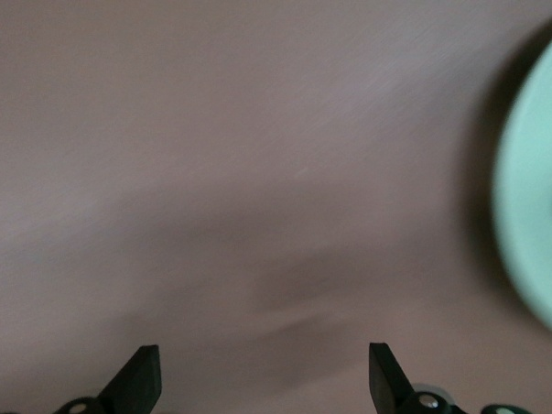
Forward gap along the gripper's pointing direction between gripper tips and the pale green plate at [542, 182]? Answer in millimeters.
31 millimeters
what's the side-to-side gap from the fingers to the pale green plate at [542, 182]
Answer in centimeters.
right by 14.7 centimeters
